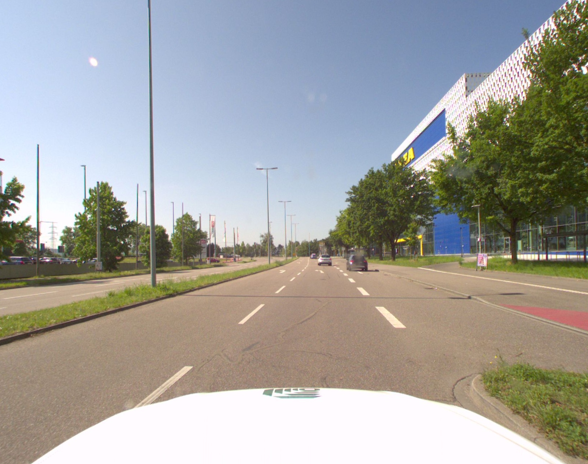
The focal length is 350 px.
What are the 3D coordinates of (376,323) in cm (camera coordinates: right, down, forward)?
(183, 201, 769)

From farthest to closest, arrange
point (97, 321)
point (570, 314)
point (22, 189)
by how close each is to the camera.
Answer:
point (22, 189) → point (570, 314) → point (97, 321)

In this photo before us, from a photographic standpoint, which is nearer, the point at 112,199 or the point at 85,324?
the point at 85,324

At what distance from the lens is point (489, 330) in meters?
6.95

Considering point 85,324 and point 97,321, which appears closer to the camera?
point 85,324

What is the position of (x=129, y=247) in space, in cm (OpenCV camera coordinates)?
(-1896, 180, 3970)

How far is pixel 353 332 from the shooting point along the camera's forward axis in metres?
6.84

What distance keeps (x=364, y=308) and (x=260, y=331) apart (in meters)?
3.85

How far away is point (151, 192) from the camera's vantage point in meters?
13.2

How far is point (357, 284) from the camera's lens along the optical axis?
56.6ft

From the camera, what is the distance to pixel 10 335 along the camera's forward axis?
19.6 ft

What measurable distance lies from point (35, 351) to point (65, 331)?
4.30 feet

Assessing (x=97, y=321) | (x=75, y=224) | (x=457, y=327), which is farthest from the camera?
(x=75, y=224)

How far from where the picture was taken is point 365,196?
50402 millimetres

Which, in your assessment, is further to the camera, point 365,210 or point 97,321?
point 365,210

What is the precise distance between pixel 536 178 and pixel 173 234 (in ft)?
191

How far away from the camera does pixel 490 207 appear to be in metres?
31.1

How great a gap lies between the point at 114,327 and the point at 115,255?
3760 cm

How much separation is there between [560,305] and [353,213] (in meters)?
54.8

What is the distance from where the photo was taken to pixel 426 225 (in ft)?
178

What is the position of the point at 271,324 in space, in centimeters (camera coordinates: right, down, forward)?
(-49, 203, 762)

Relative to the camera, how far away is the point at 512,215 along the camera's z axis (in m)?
29.9

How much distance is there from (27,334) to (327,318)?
19.9ft
